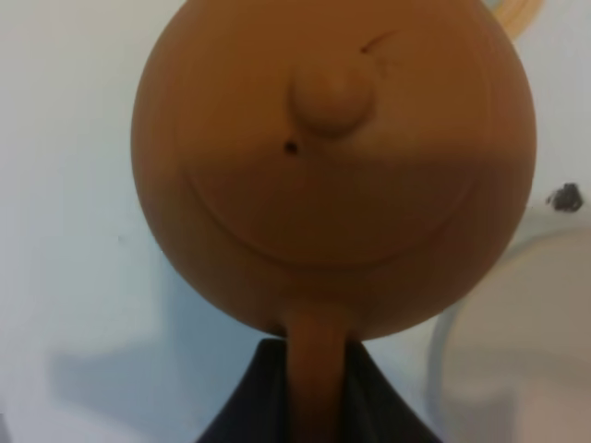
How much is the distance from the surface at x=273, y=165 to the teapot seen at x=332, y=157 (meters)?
0.010m.

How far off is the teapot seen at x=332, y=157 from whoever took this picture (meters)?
0.092m.

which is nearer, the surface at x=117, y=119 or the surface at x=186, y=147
The surface at x=186, y=147.

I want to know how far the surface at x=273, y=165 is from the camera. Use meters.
0.093m.

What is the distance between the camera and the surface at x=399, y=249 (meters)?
0.095m.

